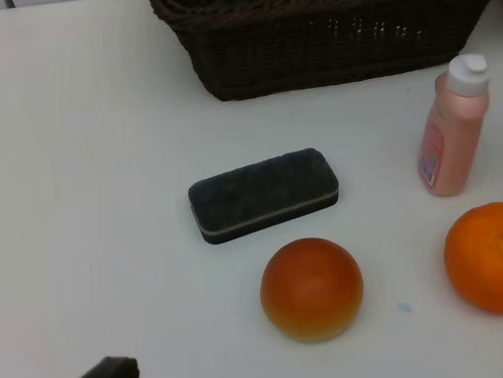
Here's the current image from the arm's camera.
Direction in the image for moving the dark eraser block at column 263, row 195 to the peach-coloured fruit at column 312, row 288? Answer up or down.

down

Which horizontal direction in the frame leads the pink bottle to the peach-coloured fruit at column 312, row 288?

left

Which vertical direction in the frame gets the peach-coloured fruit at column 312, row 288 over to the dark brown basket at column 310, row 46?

up

